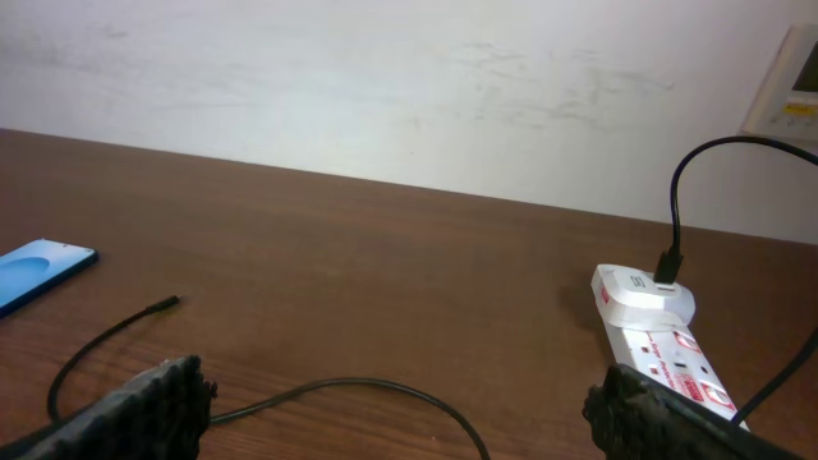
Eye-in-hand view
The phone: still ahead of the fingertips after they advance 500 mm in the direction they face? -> no
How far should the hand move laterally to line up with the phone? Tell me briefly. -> Best guess: 341 mm to the left.
